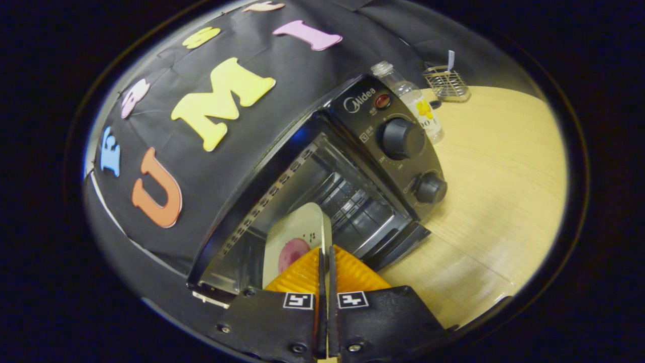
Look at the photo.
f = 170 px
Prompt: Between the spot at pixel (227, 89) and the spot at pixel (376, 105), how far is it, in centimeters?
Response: Estimated: 57.2 centimeters.

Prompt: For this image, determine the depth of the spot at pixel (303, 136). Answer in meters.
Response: The spot at pixel (303, 136) sits about 0.109 meters away.

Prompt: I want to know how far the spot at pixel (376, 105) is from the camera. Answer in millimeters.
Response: The depth is 95 millimeters.

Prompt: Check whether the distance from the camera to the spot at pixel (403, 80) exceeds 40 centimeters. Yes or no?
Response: no

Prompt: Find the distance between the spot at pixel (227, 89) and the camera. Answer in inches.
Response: Approximately 16.0 inches.

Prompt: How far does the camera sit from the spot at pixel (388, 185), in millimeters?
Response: The spot at pixel (388, 185) sits about 128 millimeters away.

